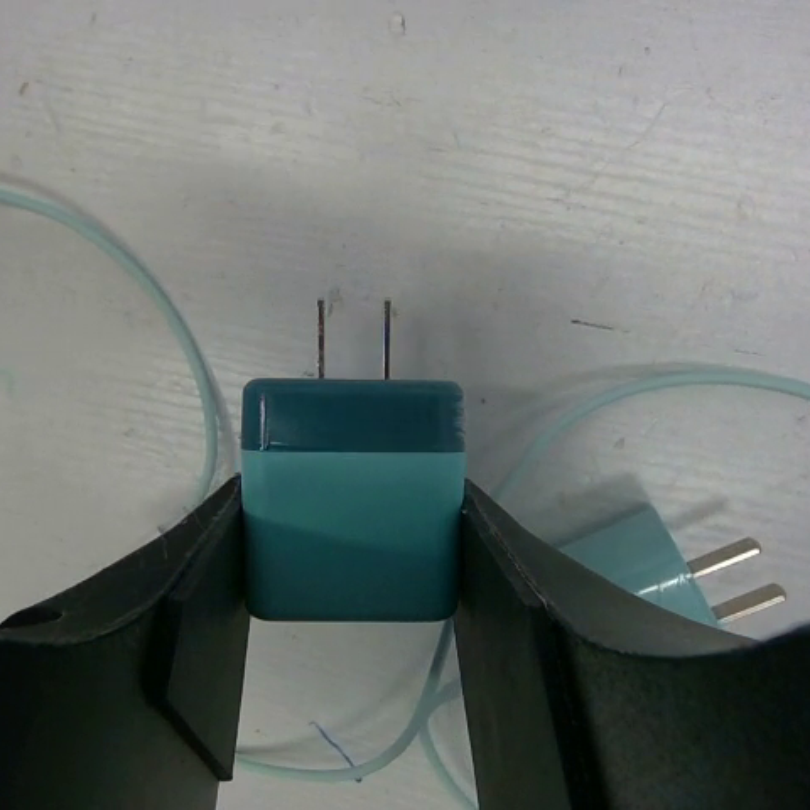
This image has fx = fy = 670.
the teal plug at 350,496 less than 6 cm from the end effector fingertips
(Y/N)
Y
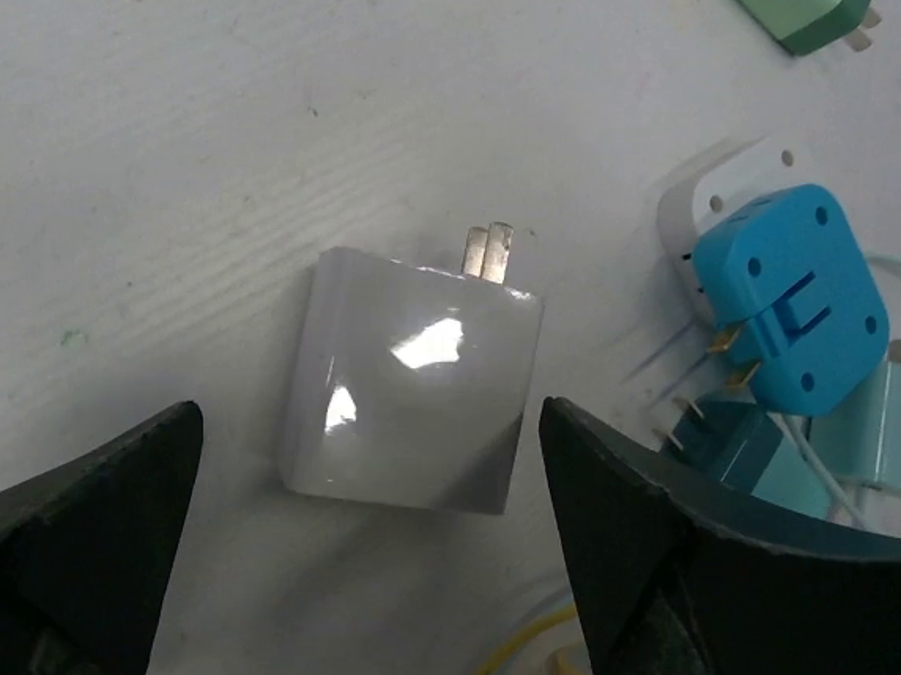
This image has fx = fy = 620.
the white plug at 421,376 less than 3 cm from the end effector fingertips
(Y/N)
Y
